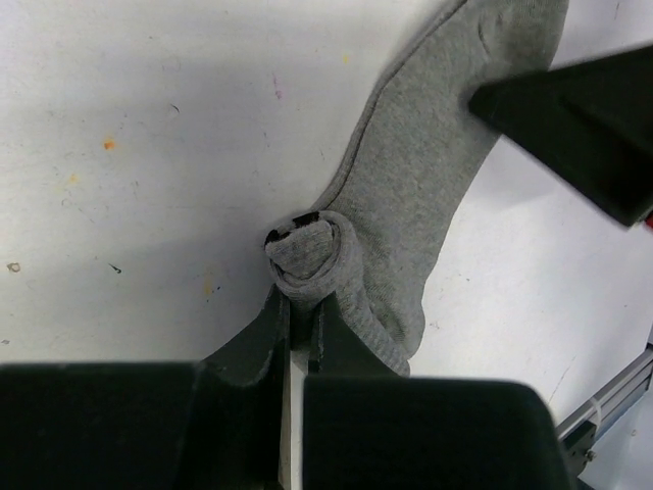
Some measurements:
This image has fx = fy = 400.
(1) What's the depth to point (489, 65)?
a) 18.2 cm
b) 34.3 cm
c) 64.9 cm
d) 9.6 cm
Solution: a) 18.2 cm
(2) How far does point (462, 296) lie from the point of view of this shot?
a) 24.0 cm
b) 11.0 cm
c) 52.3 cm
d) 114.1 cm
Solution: a) 24.0 cm
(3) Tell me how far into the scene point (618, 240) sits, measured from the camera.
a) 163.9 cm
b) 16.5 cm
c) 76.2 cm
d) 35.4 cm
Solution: d) 35.4 cm
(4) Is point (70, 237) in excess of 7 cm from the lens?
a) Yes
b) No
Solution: a) Yes
